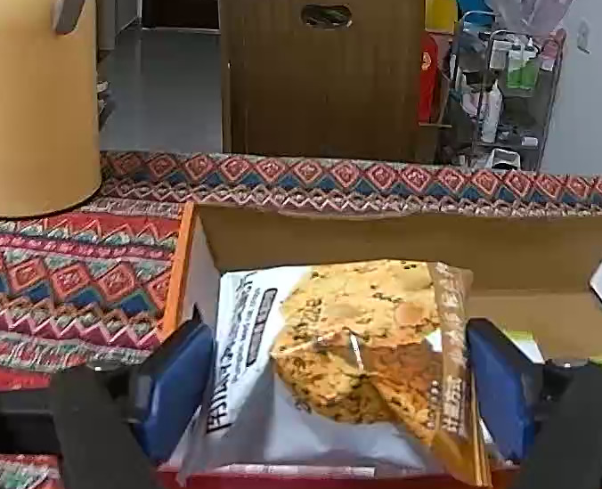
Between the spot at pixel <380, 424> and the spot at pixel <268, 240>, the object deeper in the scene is the spot at pixel <268, 240>.
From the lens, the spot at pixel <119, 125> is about 2877 millimeters away.
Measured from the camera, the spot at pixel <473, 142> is 2166 millimeters away.
